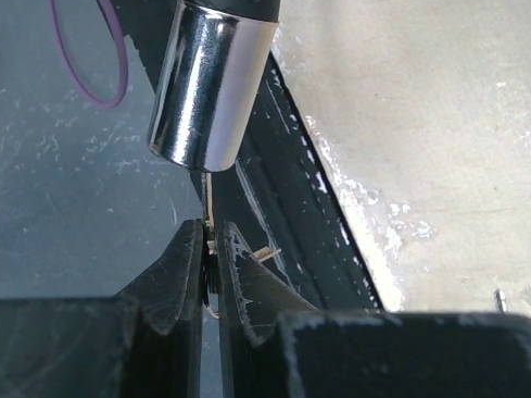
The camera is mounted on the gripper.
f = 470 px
Actual length of the chrome cylinder at column 217, row 51, please.
(A) 2.1 centimeters (B) 3.7 centimeters

B

Quick check: width of the chrome cylinder at column 217, row 51?
(A) 4.5 centimeters (B) 17.8 centimeters (C) 2.2 centimeters (D) 8.9 centimeters

C

distance camera the chrome cylinder at column 217, row 51
(A) 29.5 centimeters (B) 6.2 centimeters (C) 17.5 centimeters (D) 10.4 centimeters

D

